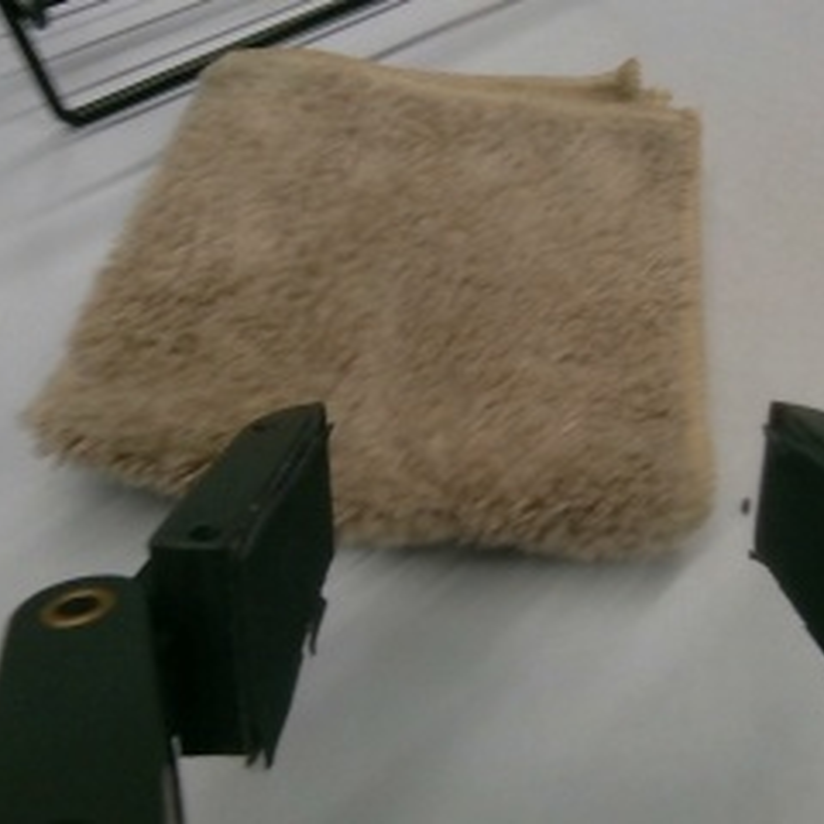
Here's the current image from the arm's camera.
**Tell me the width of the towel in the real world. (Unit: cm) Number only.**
12.9

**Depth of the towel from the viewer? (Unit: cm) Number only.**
15.8

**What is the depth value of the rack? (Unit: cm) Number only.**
22.3

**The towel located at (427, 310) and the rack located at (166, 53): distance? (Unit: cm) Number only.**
13.6

